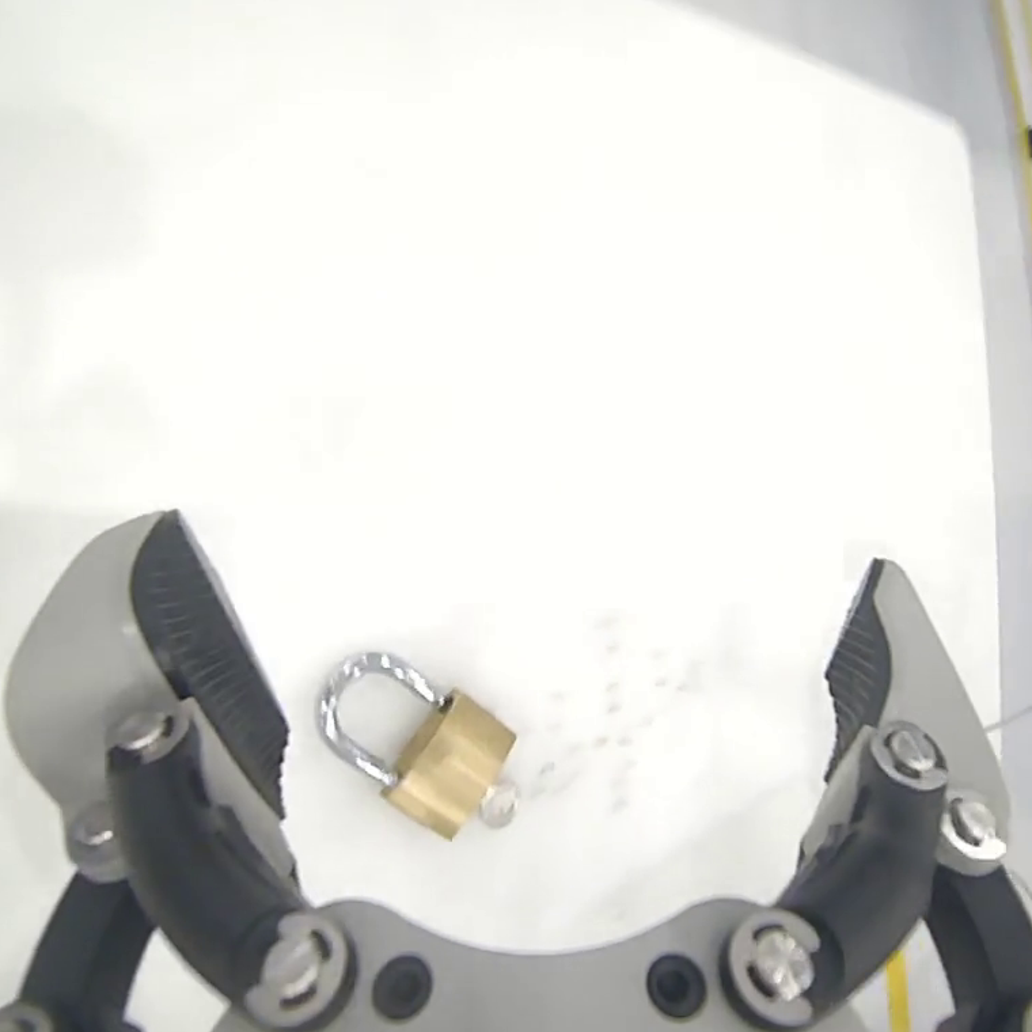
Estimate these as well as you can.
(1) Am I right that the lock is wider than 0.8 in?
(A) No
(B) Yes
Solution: B
